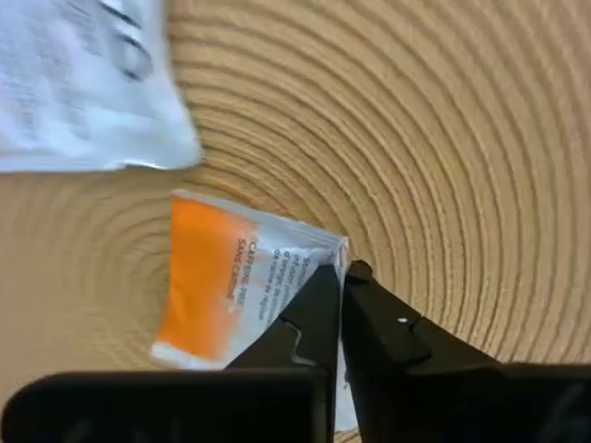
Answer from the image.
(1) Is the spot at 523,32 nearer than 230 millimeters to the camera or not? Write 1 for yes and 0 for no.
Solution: 1
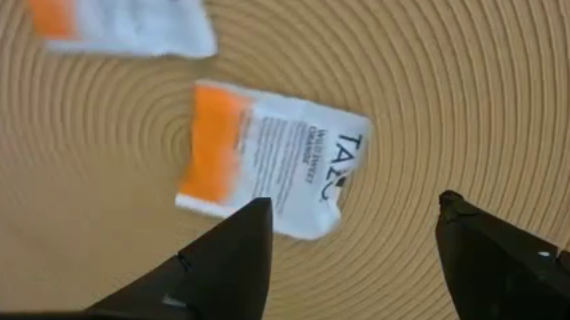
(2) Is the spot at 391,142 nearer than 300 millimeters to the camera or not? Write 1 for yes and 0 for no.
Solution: 1
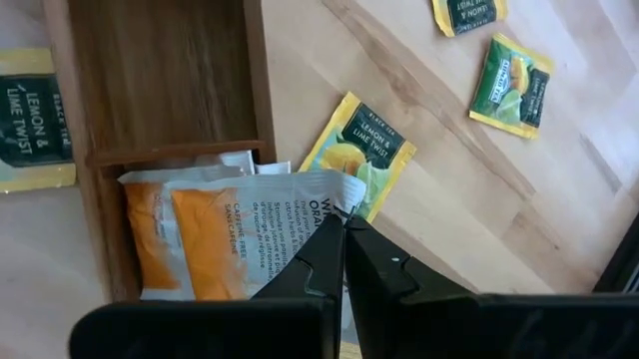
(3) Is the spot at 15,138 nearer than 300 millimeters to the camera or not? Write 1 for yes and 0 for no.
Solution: 1
